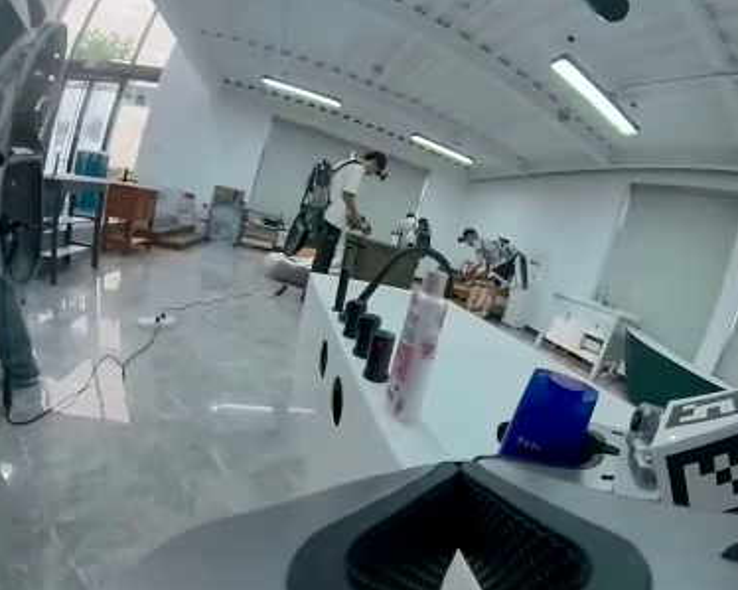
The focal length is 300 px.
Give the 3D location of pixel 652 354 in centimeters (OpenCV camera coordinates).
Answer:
(253.1, 53.1, 187.9)

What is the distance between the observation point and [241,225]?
5.501 meters

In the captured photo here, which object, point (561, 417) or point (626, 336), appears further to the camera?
point (626, 336)

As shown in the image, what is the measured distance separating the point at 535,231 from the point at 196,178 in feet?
19.542

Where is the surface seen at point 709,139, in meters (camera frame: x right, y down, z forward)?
(3.332, -1.767, 1.598)

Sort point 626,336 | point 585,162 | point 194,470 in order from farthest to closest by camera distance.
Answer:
point 585,162
point 626,336
point 194,470

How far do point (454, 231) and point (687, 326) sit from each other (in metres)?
3.896

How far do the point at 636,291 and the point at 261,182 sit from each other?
6061 millimetres

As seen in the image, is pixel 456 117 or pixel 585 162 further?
pixel 456 117

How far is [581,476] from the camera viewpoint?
13.4 cm

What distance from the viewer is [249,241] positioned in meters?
5.656

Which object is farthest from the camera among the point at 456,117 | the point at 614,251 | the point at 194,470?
the point at 456,117

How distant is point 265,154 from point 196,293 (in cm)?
353.6

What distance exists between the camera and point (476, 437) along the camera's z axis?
0.398 meters

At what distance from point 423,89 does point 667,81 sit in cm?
306.5

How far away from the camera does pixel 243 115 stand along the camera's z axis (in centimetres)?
494.9

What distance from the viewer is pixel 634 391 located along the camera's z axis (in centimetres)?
200.6

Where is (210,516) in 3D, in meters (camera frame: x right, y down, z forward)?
(-0.501, 0.619, 0.736)

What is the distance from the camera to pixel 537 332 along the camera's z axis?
13.429ft

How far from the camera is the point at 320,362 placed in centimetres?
85.5

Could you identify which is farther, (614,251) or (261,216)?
(261,216)

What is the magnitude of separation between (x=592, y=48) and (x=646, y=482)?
3.171m

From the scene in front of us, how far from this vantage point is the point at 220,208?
17.470 ft
